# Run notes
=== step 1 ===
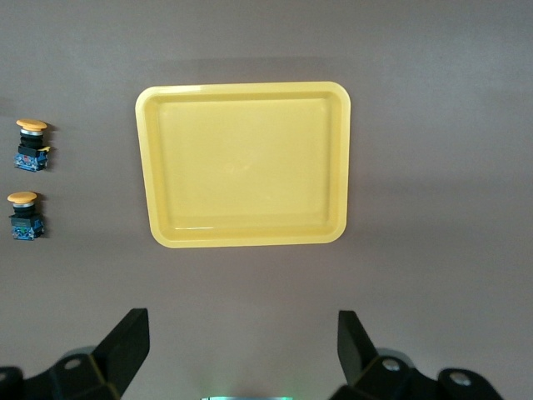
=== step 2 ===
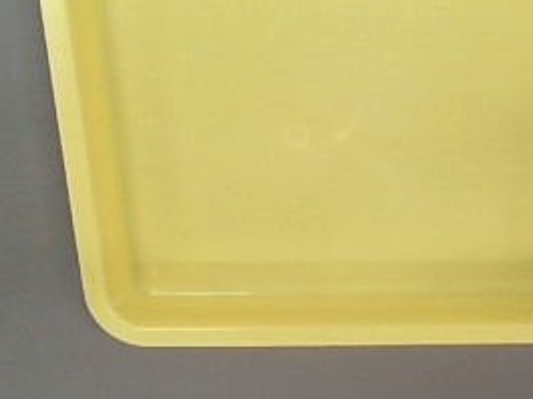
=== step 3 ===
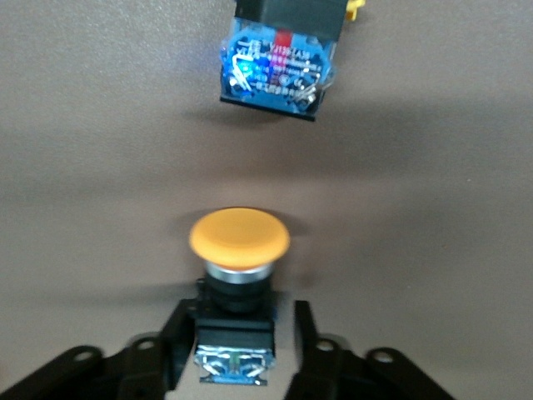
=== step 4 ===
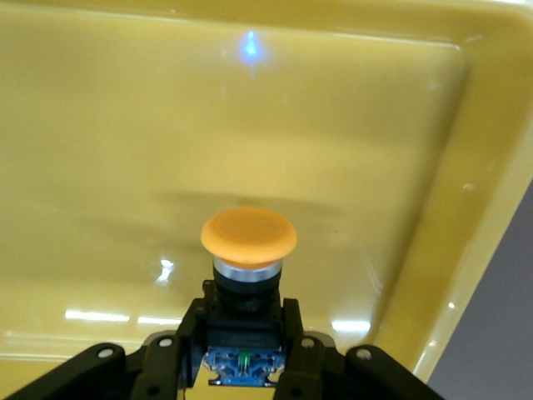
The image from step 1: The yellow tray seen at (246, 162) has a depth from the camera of 54.4 cm.
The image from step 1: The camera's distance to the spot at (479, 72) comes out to 51.1 cm.
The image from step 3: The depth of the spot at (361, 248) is 15.4 cm.
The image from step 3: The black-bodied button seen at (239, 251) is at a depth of 11.4 cm.
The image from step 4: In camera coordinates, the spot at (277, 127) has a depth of 14.6 cm.
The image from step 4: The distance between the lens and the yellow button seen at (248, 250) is 11.6 cm.
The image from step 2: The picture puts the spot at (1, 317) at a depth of 55.7 cm.
